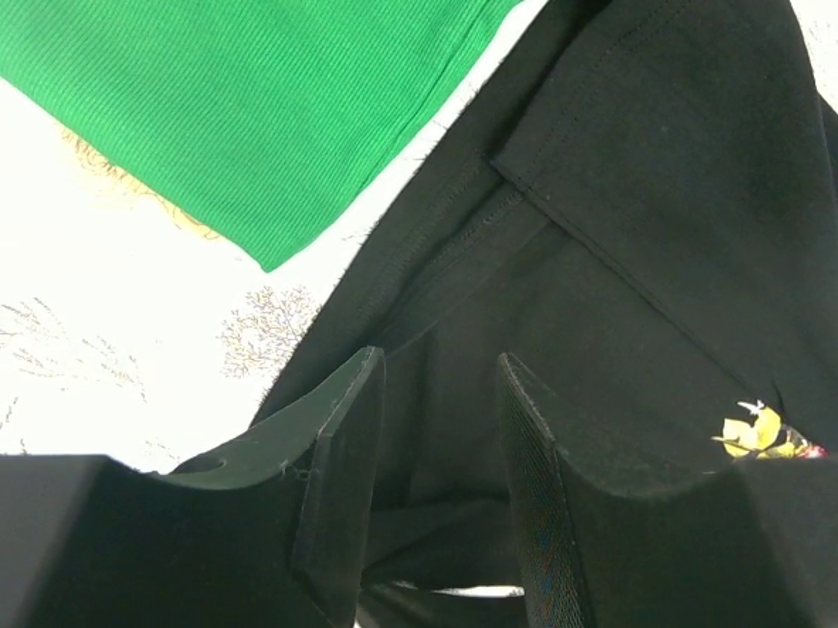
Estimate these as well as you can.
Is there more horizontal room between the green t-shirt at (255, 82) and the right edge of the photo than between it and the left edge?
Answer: yes
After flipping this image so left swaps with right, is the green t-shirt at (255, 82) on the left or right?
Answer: right
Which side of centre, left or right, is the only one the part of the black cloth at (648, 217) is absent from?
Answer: left
